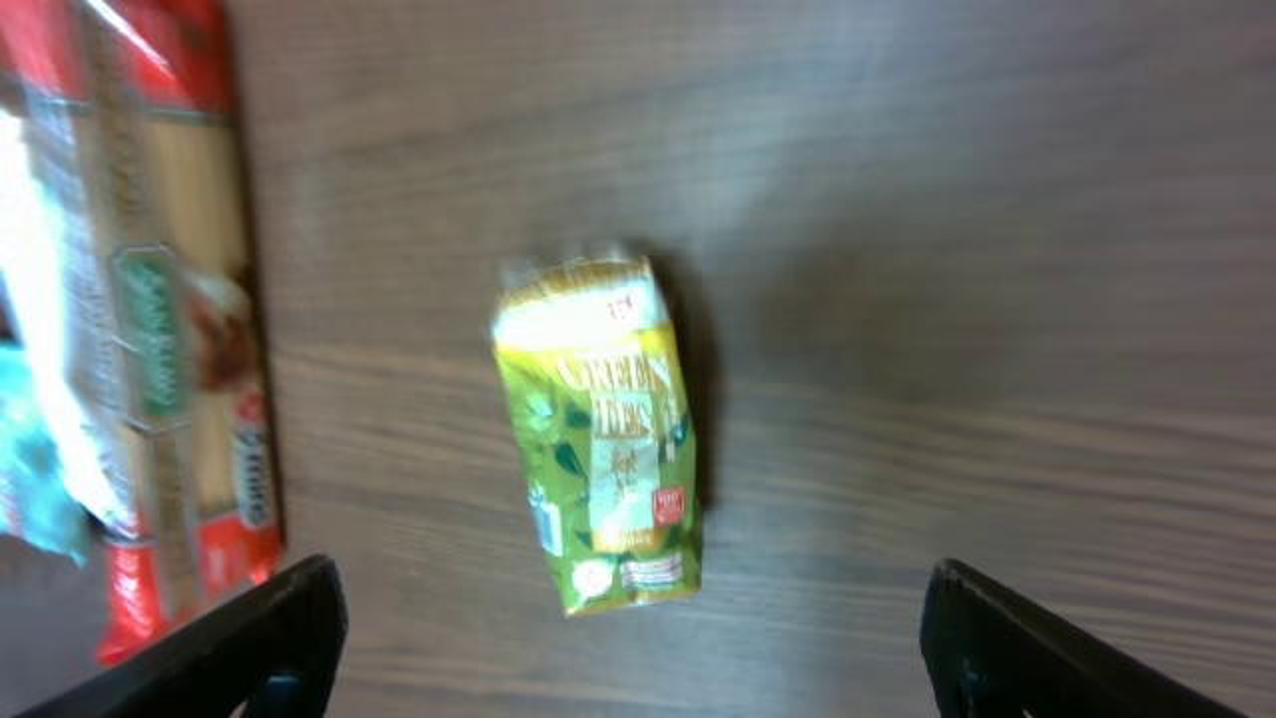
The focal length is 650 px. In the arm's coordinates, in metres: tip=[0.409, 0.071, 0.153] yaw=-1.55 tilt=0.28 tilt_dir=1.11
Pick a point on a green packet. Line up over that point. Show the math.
Green packet: at (583, 330)
Spot straight below the gripper: (741, 328)
Offset right in the picture ≈ -0.048 m
Offset up in the picture ≈ 0.007 m
Picture right, in the arm's axes = (cos(yaw), sin(yaw)) = (cos(-1.55), sin(-1.55)) = (0.021, -1.000)
Picture up, in the arm's axes = (-sin(yaw), cos(yaw)) = (1.000, 0.021)
Move = offset right × picture right + offset up × picture up = -0.048 × (0.021, -1.000) + 0.007 × (1.000, 0.021) = (0.006, 0.048) m
New position = tip + move = (0.409, 0.071) + (0.006, 0.048) = (0.415, 0.119) m
Distance to move = √(0.006² + 0.048²) = 0.048 m
Lined up before moving (within 0.02 m)? 0.048 ≥ 0.02, so no
